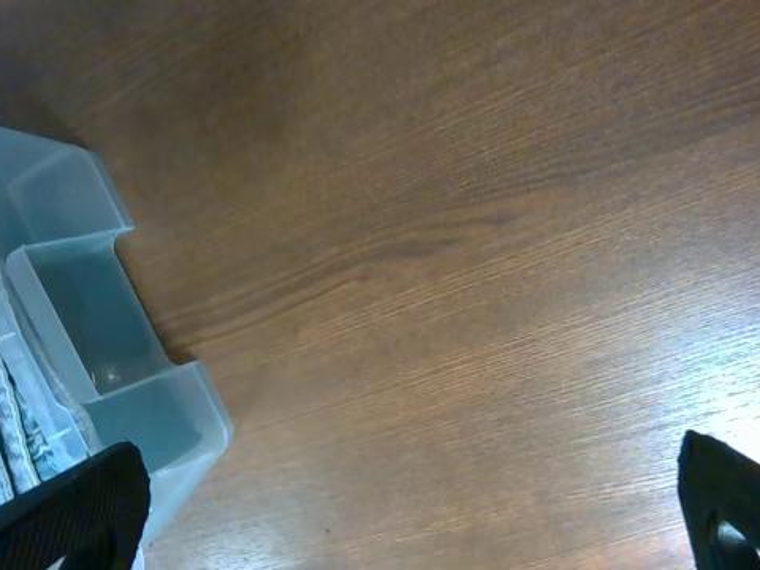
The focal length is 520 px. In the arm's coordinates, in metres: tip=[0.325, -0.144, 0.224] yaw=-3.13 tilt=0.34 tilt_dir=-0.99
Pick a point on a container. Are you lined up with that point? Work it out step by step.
Container: pixel (7, 184)
Where the gripper would land: (463, 286)
Error right in the picture ≈ -0.321 m
Error up in the picture ≈ 0.064 m
Picture right, in the arm's axes = (cos(yaw), sin(yaw)) = (cos(-3.13), sin(-3.13)) = (-1.000, -0.012)
Picture up, in the arm's axes = (-sin(yaw), cos(yaw)) = (0.012, -1.000)
Move = error right × picture right + error up × picture up = -0.321 × (-1.000, -0.012) + 0.064 × (0.012, -1.000) = (0.322, -0.060) m
New position = tip + move = (0.325, -0.144) + (0.322, -0.060) = (0.647, -0.204) m
Distance to move = √(0.322² + (-0.060)²) = 0.328 m
Lined up (within 0.02 m)? 0.328 ≥ 0.02, so no
